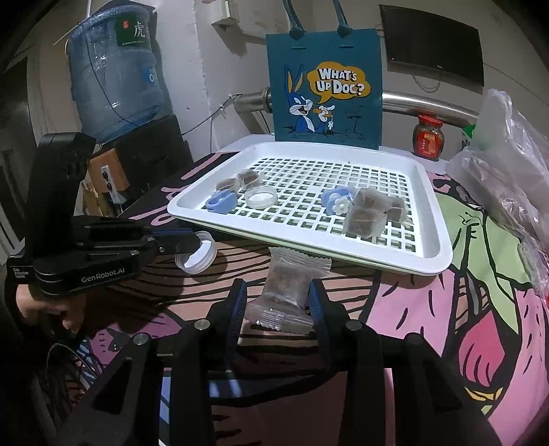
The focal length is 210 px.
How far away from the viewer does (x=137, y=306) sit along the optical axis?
0.167 metres

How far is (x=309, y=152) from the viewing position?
14.25 inches

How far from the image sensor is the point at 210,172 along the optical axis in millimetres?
307

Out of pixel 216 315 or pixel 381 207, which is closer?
pixel 216 315

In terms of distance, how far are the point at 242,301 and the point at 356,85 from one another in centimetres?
45.9

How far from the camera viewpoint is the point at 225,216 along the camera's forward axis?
20.1 cm

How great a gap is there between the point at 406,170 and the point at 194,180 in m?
0.385

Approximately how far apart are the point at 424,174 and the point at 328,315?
0.905ft

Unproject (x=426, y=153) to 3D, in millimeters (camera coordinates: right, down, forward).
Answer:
(351, -180, 377)

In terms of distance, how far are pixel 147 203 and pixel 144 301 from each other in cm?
22.7

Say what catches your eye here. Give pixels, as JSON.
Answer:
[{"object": "clear snack packet", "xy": [292, 285]}, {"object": "table", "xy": [463, 309]}]

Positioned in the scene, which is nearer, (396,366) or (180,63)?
(396,366)

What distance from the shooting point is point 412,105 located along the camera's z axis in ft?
1.218

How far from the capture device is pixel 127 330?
145mm

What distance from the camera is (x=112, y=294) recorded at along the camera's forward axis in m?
0.179

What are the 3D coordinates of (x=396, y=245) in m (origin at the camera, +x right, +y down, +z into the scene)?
(0.117, 0.015, 0.180)

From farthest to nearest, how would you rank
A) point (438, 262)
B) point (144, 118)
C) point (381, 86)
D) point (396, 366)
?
point (144, 118), point (381, 86), point (438, 262), point (396, 366)

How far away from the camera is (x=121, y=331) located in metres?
0.143
